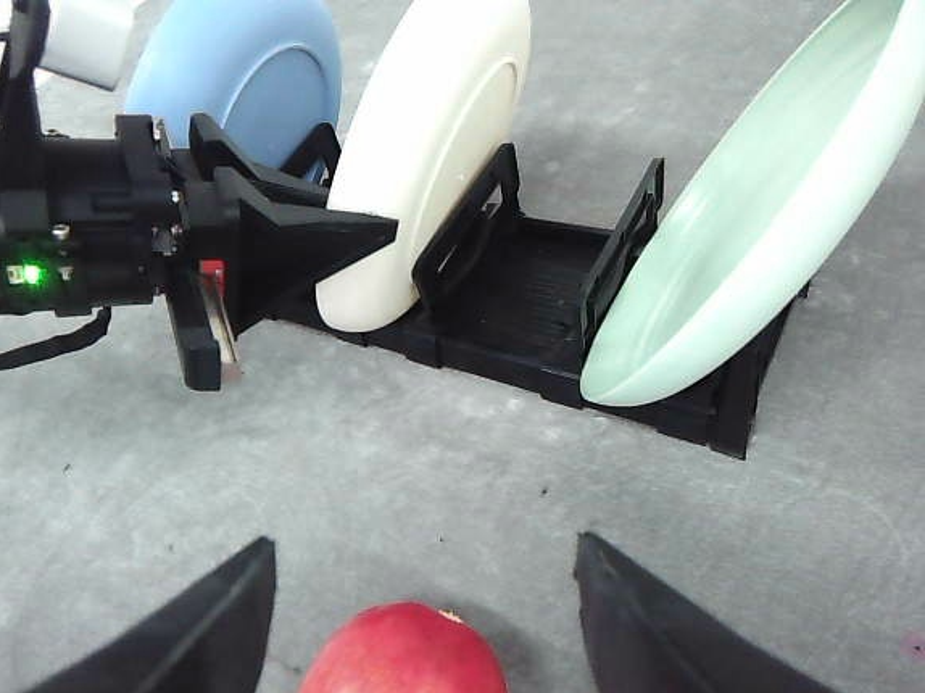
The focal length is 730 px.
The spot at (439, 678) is 7.0 cm above the tabletop.
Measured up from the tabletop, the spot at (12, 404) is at 0.0 cm.
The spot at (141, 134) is 19.4 cm above the tabletop.
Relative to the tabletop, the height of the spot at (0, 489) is 0.0 cm.
